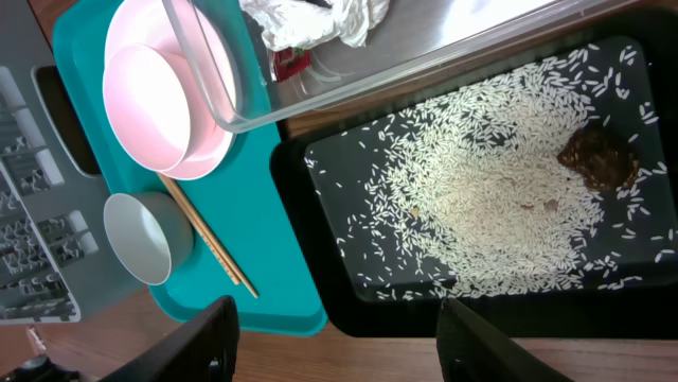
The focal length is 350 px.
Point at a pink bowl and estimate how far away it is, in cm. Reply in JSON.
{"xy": [161, 120], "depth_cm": 38.3}
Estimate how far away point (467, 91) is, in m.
0.24
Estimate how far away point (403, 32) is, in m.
0.25
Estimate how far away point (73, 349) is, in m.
0.73
